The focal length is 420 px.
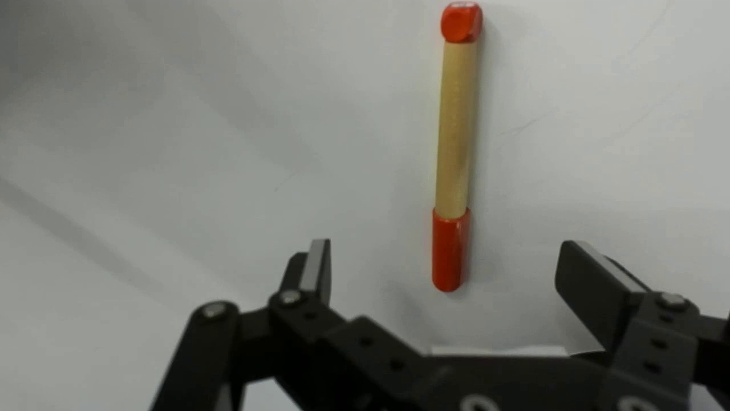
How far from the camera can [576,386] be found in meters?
0.087

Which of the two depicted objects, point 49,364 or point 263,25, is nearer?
point 263,25

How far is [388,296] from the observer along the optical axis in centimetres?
23.1

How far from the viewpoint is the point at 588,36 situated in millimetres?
146

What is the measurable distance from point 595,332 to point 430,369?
8.2 centimetres

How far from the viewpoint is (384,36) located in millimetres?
154

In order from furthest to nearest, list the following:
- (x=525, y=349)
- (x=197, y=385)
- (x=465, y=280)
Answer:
(x=525, y=349) → (x=465, y=280) → (x=197, y=385)

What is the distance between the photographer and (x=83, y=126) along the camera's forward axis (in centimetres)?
19.2

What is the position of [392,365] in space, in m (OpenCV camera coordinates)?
(0.006, 0.032, 0.084)

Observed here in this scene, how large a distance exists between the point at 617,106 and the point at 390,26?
0.296 feet

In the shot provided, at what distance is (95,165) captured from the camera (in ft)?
0.667

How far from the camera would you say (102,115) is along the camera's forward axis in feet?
0.616

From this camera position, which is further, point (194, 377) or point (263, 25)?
point (263, 25)

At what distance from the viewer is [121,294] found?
25.6cm

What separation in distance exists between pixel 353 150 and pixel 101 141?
119 mm

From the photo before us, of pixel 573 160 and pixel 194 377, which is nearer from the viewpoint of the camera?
pixel 194 377

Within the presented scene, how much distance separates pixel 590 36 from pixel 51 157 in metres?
0.241

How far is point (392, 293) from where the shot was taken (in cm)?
23.0

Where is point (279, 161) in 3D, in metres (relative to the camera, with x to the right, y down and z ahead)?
(-0.038, -0.020, 0.190)

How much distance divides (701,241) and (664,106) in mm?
73

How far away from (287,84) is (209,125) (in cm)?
4.2

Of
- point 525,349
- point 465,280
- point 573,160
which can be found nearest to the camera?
point 573,160

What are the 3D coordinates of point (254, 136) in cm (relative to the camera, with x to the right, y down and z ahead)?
(-4.8, -3.0, 18.4)
